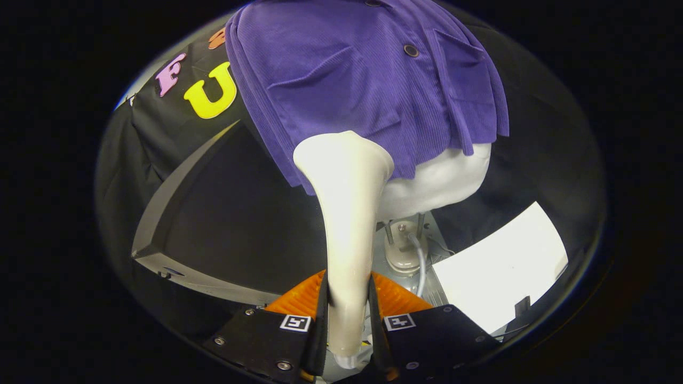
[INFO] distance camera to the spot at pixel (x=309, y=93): 16.3cm.
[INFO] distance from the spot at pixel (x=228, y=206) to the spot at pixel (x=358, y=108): 21.9cm.
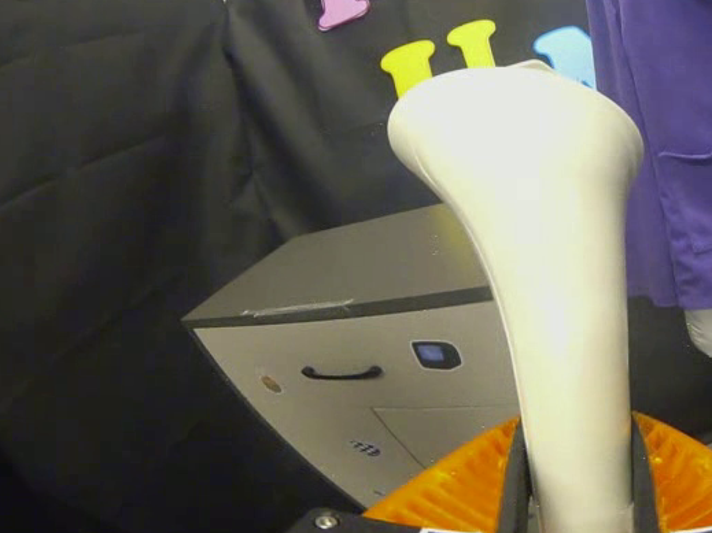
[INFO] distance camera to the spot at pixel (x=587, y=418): 10.6cm.
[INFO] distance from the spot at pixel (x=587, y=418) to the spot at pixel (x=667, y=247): 41.7cm.
